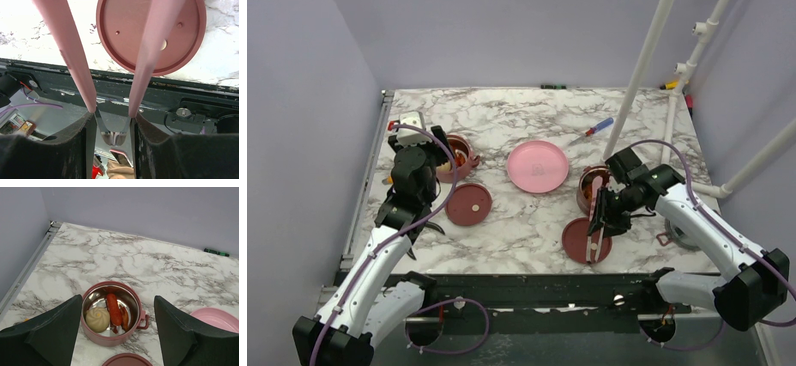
How far is the red sausage at (114, 309) to the cream ball at (97, 319)? -> approx. 49 mm
Distance of point (114, 331) from the lens? -> approx. 417 mm
Hey, which is nearer the camera, the cream ball at (97, 319) or point (132, 240)? -> the cream ball at (97, 319)
So how far is point (118, 365) from point (197, 303)? -> approx. 292 mm
Along the viewing direction, how far away is point (195, 223)? -> approx. 572 mm
